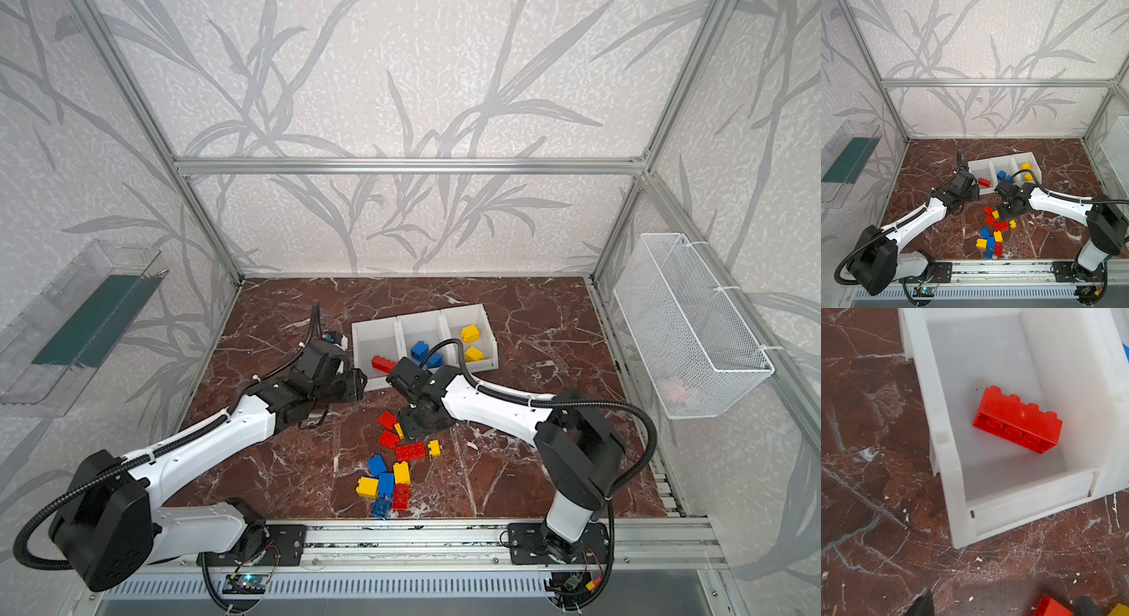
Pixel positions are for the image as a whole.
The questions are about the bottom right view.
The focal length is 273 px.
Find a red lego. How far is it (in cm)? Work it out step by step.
Location: (1017, 420)
Endpoints: (980, 404), (1059, 437)
Size in pixels = sqrt((1059 - 980)^2 + (437 - 404)^2) = 86 px
True size: about 6.3 cm
Depth = focal length * true size / size in pixels = 273 * 6.3 / 86 = 20.0 cm
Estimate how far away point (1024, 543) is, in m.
0.217
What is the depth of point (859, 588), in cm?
18.2
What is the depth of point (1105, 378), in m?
0.172
